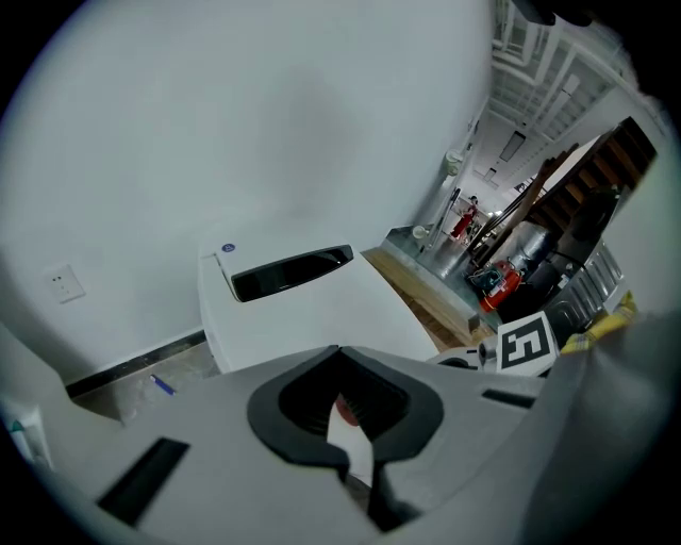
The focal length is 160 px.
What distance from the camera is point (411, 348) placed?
0.313m

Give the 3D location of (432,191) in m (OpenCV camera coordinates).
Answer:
(1.004, -0.856, 1.489)

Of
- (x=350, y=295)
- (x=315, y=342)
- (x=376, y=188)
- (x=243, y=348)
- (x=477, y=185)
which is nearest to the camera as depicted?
(x=243, y=348)

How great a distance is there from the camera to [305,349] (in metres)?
0.209

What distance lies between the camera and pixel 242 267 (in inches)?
8.60

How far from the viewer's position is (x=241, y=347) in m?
0.167

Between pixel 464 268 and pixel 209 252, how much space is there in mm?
2336

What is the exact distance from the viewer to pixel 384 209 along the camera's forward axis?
0.955 m

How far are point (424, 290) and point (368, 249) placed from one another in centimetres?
52.1

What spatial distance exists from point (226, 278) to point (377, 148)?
670 mm

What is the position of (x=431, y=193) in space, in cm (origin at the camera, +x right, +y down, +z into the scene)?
(100.2, -84.2, 151.4)

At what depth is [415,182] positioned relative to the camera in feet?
3.391

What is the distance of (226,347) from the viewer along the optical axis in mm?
158

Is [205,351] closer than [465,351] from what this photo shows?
No

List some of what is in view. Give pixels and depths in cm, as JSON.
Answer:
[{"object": "tank", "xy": [287, 271], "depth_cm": 26.3}]

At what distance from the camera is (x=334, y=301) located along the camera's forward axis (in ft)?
0.958

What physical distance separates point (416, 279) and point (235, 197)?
122.3 cm
